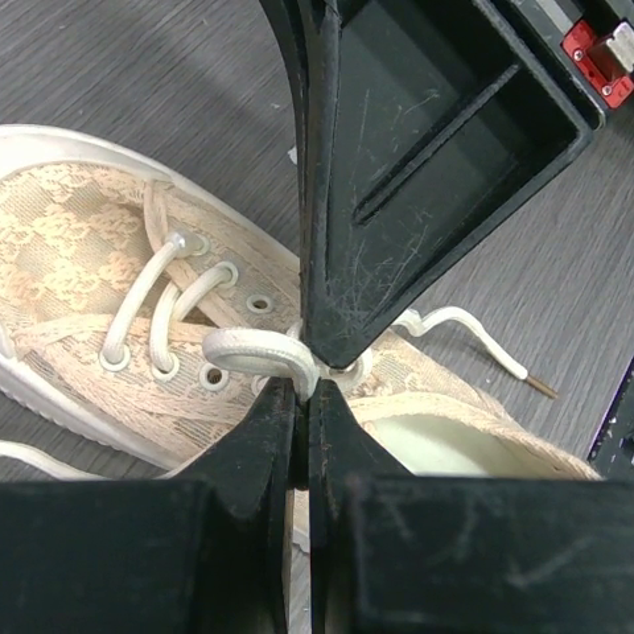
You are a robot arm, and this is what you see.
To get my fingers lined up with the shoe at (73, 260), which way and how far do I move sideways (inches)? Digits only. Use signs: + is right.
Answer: -3.0
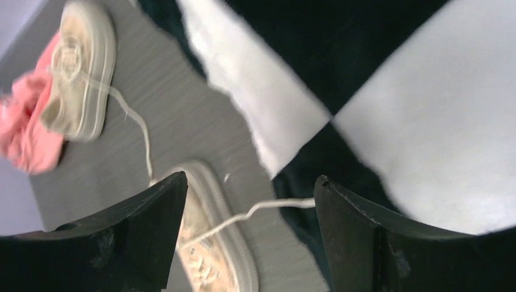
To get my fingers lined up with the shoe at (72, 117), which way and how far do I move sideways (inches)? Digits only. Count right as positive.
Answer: -12.3
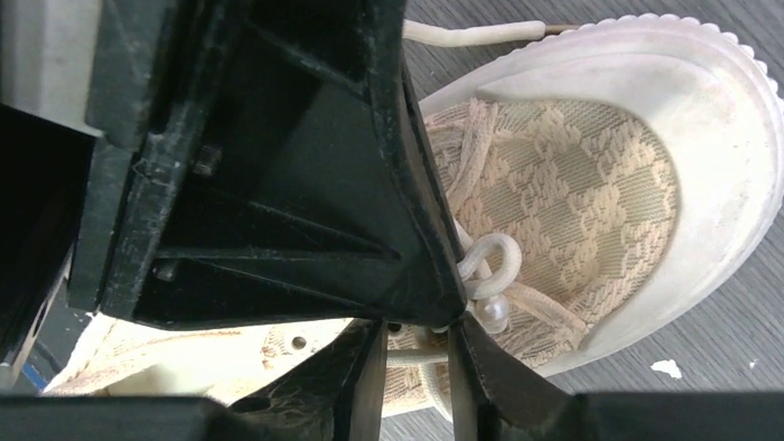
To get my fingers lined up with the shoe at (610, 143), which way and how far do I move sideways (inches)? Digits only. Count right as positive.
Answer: 1.9
